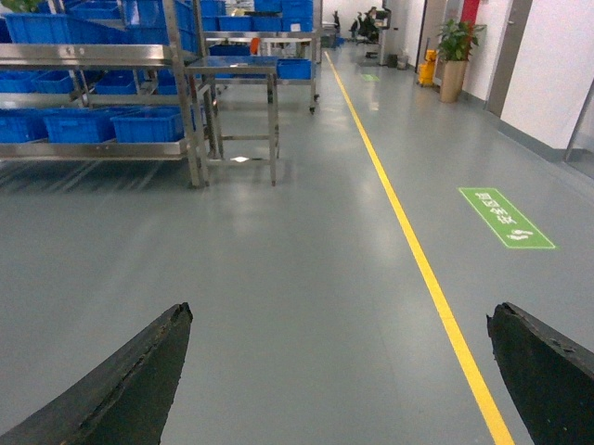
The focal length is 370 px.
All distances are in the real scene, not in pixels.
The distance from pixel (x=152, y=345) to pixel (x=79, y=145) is 2.6 m.
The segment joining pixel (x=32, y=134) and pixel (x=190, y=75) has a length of 1.1 m.
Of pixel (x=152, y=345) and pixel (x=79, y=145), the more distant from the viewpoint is pixel (x=79, y=145).
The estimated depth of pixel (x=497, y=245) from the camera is 2.0 m.
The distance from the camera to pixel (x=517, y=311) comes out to 0.1 m.
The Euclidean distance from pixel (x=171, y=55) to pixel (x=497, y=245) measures 2.1 m.
